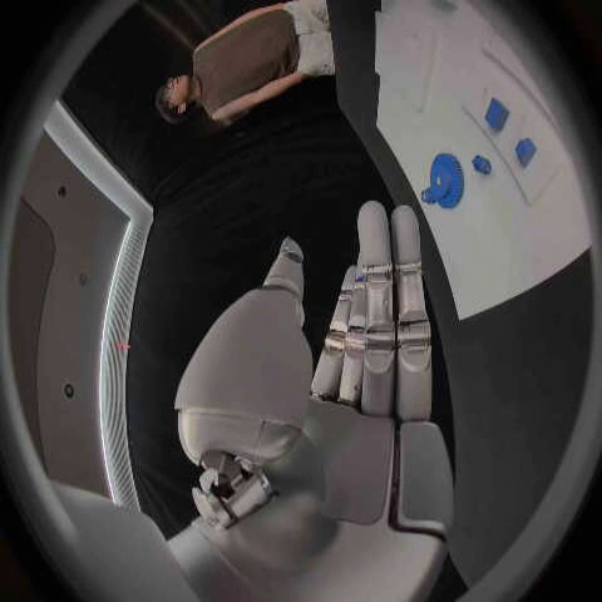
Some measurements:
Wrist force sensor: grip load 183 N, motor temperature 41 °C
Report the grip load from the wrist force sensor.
The grip load is 183 N.
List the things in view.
In view are a robotic hand, a person, a white table, several blue parts, a black backdrop and a strip of light.
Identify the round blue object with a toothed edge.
It is a blue gear.
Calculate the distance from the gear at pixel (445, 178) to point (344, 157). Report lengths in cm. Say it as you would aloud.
Ninety-nine centimetres.
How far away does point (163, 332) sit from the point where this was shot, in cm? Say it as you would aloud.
Eighty-nine centimetres.
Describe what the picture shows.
A wide-angle view shows a grey robotic hand in front of a black backdrop, with blue parts on a white table to one side and a person in the background.
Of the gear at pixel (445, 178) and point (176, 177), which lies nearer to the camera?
The gear at pixel (445, 178).
